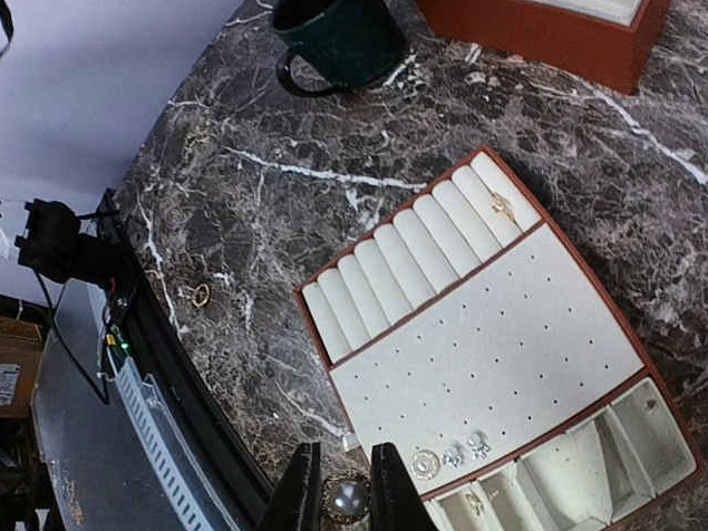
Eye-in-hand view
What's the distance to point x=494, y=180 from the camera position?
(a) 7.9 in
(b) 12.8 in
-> a
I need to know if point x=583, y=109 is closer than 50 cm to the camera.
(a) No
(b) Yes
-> b
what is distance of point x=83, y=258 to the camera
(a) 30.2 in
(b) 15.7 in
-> b
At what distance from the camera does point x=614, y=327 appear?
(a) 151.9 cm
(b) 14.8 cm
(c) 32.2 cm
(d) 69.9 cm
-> b
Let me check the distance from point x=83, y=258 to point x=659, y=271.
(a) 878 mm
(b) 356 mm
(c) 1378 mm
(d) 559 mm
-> d
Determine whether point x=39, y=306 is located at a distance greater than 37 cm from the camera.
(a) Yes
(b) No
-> a
